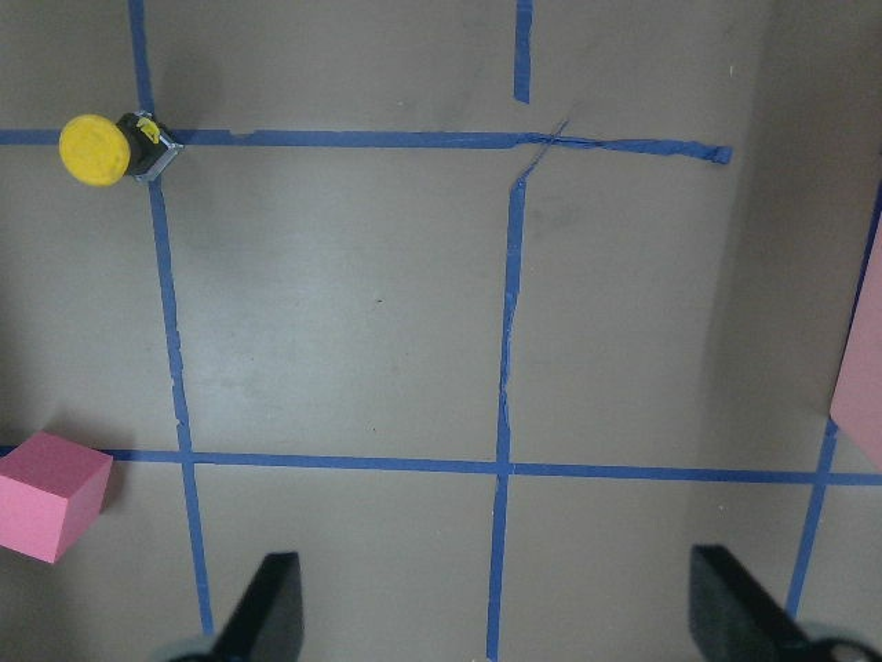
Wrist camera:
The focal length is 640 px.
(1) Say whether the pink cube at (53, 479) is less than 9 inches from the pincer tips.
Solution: No
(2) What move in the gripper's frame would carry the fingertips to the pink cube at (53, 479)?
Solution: Left: 11.5 inches / down: 3.0 inches / forward: 11.2 inches
